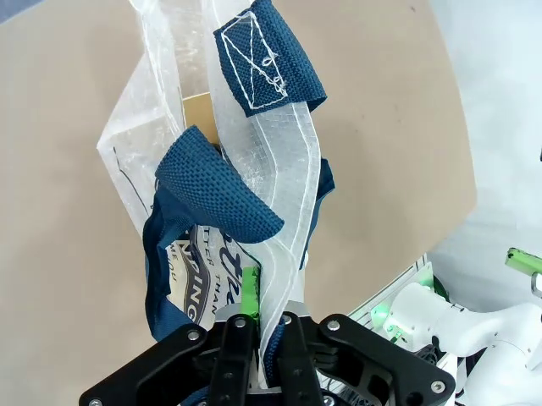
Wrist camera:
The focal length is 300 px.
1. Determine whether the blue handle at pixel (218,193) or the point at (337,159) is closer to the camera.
blue handle at pixel (218,193)
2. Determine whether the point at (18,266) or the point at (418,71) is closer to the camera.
point at (18,266)
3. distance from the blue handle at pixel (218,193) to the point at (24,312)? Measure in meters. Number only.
0.363
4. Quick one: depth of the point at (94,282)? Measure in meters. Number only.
0.316
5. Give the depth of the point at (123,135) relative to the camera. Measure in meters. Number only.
0.306
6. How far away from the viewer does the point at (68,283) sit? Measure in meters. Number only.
0.302
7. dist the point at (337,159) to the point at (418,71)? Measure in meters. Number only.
0.265
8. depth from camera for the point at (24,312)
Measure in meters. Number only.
0.276
